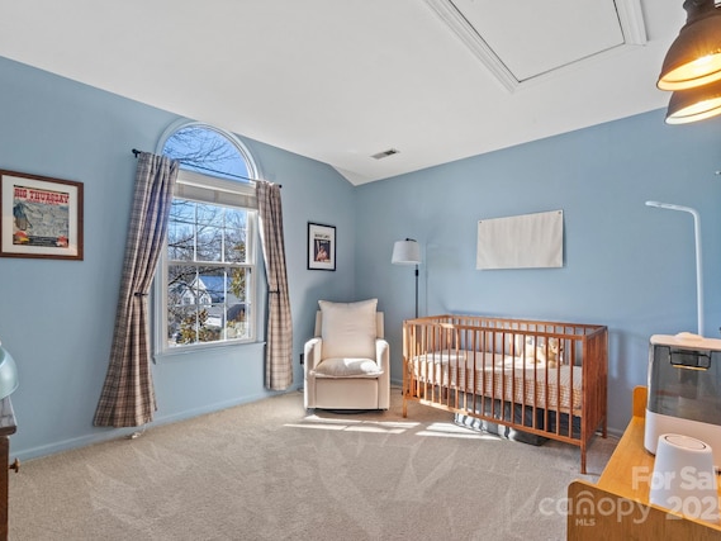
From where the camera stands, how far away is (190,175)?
9.96 ft

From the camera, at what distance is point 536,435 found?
2544 millimetres

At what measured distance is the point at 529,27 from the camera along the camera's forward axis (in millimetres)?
1840

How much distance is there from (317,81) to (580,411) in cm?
268

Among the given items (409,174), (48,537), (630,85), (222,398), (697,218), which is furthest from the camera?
(409,174)

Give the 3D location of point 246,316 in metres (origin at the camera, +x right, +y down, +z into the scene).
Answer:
(-1.10, 0.44, 3.50)

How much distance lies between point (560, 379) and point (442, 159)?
7.54 ft

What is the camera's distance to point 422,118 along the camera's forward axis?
2837 mm

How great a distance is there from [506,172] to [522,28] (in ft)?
5.37

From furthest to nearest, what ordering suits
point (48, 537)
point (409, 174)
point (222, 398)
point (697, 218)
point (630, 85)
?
point (409, 174), point (222, 398), point (630, 85), point (697, 218), point (48, 537)

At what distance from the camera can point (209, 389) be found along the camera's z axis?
3.15 m

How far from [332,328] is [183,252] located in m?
1.51

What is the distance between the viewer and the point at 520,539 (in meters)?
1.63

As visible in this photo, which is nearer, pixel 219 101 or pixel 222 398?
pixel 219 101

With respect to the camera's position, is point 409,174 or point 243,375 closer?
point 243,375

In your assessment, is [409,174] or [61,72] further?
[409,174]

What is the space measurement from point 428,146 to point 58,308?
3136mm

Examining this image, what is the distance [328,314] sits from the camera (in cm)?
364

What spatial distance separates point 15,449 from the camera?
2243 mm

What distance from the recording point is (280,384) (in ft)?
11.5

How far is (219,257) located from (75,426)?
5.24 feet

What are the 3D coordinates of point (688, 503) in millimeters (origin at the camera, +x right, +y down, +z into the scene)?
(657, 467, 736)

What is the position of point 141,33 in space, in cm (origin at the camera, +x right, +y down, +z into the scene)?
(-117, -127, 194)
